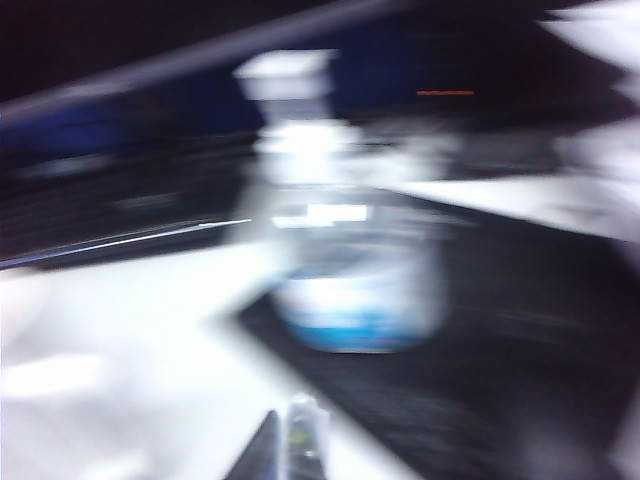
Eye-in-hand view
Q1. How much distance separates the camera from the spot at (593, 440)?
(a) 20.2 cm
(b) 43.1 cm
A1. (a)

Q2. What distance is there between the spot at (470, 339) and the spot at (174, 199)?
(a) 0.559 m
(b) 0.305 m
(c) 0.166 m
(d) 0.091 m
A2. (b)

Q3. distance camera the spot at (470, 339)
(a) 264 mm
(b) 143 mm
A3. (a)

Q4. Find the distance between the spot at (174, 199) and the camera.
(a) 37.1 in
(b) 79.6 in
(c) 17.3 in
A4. (c)

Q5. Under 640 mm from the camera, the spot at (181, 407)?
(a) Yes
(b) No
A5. (a)

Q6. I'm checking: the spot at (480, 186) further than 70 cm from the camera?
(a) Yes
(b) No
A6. (b)

